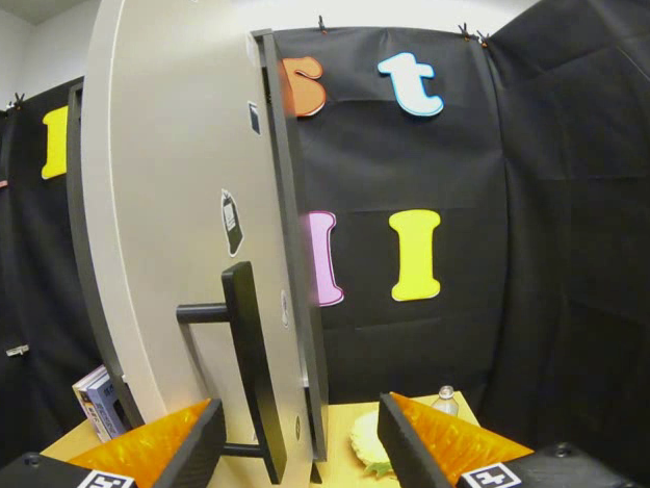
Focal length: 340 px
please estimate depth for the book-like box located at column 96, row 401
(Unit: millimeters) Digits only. 531
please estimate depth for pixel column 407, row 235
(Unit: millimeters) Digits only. 870
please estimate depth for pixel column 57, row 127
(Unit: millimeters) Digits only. 754
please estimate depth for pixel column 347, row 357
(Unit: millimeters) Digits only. 891
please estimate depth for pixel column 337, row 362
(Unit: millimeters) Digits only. 890
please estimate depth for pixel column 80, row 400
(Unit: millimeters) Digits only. 531
